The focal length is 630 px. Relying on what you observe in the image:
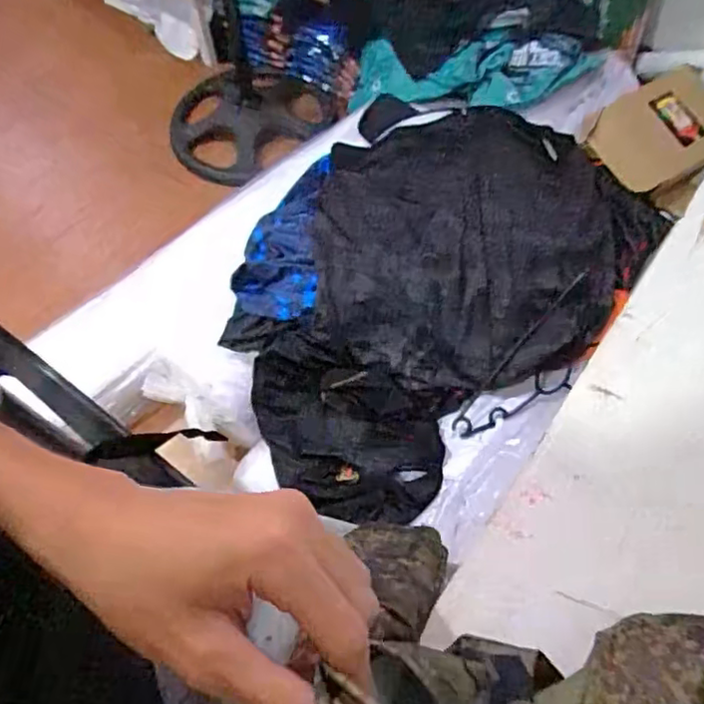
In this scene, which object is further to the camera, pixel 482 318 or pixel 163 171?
pixel 163 171

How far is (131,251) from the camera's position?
1.908 m

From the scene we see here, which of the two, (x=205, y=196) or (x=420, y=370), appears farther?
(x=205, y=196)

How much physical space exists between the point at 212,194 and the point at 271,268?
25.34 inches

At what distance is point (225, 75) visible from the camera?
1.925 metres

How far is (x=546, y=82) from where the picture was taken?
1.435 m

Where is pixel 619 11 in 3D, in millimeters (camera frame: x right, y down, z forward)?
(653, -830, 1525)

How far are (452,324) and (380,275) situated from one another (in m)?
0.167

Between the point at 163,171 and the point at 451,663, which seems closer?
the point at 451,663

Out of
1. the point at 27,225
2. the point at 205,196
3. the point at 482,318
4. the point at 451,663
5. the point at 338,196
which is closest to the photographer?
the point at 451,663

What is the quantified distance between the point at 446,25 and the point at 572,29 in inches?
12.79

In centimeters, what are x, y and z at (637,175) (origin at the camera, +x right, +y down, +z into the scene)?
(55.6, -34.4, 121.7)

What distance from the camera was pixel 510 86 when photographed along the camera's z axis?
1458 millimetres

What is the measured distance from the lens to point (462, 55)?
147.4 cm

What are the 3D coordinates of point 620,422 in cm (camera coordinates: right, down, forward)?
(16.7, 4.4, 38.8)

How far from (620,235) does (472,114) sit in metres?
0.385

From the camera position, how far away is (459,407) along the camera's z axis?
1.142 meters

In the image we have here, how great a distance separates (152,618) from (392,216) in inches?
43.06

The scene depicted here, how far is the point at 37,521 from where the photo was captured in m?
0.244

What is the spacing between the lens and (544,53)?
55.16 inches

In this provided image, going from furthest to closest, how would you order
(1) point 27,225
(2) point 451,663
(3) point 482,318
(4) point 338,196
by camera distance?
(1) point 27,225 > (4) point 338,196 > (3) point 482,318 > (2) point 451,663

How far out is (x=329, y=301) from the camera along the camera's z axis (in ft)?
3.955
